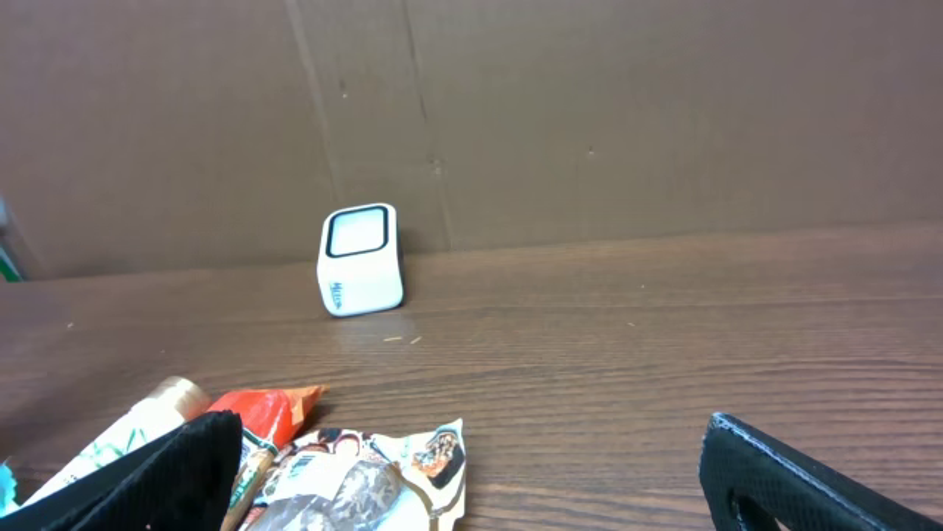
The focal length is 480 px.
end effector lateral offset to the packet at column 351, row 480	Left 7.0 cm.
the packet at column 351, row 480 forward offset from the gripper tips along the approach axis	13.3 cm.
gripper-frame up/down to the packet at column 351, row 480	Down 16.5 cm.
